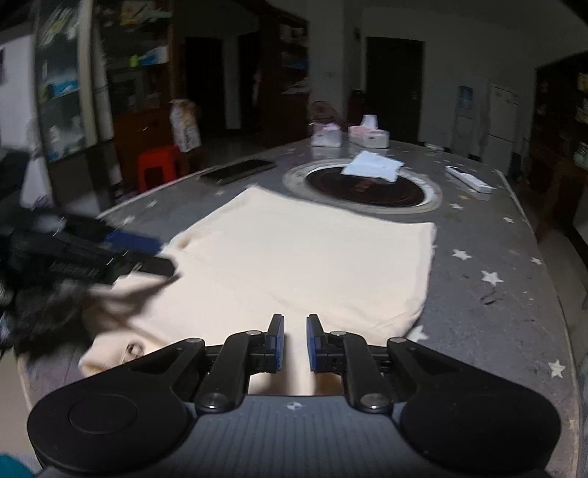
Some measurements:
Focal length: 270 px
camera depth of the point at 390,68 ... 3.71 m
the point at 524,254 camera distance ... 0.29 m
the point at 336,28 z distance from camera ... 3.08 m
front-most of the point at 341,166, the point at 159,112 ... The point at 341,166
